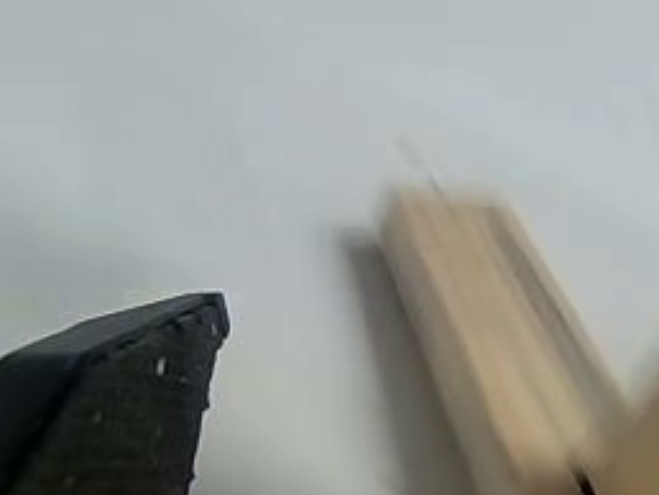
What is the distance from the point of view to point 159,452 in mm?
86

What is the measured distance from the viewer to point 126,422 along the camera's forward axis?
7.8 centimetres

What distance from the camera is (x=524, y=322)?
171 mm

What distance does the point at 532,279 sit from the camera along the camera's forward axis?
184mm

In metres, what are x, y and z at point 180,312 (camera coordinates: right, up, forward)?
(-0.017, -0.008, 0.094)

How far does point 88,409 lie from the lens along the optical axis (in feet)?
0.234

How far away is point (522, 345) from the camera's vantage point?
16.6cm

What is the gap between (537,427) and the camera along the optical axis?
5.86 inches

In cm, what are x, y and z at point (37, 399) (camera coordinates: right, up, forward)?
(-2.4, -1.3, 6.9)

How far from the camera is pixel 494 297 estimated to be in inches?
7.02

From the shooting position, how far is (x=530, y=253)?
19.4 cm

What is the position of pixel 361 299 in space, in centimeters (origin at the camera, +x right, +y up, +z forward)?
(0.9, -1.4, 20.8)
